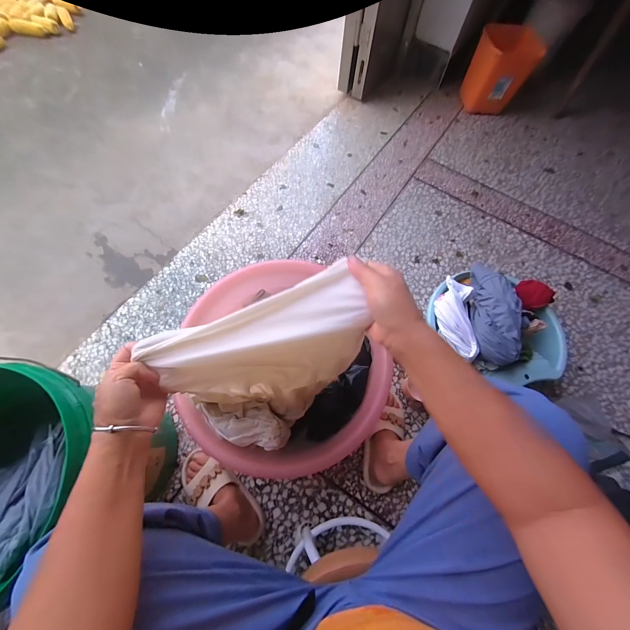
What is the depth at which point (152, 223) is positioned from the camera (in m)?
0.96

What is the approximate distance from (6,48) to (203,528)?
2435 mm

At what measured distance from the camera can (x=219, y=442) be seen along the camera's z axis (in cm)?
56.5

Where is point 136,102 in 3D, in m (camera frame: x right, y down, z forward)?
(-0.837, -0.998, 1.261)

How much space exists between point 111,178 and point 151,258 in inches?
17.09

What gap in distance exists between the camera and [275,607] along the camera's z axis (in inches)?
13.83

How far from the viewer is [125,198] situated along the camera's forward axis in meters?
0.99

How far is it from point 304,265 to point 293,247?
9.82 inches

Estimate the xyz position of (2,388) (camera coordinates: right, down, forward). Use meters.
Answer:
(-0.551, 0.130, 0.473)

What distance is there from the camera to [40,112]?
48.01 inches

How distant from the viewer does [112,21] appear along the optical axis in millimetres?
1605

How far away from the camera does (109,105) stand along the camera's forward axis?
1.25m

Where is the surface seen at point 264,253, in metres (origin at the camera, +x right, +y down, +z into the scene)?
(-0.173, -0.209, 0.917)

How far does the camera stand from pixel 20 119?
3.939ft

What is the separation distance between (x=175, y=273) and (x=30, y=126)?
1.10 m

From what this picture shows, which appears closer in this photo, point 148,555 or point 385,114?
point 148,555

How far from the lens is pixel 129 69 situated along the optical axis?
1359 mm

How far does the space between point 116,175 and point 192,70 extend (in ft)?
2.62

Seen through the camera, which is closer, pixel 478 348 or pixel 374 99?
pixel 478 348

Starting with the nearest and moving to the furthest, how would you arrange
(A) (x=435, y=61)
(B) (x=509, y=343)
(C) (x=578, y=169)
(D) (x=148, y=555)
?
(D) (x=148, y=555) < (B) (x=509, y=343) < (C) (x=578, y=169) < (A) (x=435, y=61)

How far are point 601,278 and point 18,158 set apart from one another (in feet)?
7.40

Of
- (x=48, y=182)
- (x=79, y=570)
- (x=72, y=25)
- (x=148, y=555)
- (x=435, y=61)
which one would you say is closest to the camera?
(x=79, y=570)
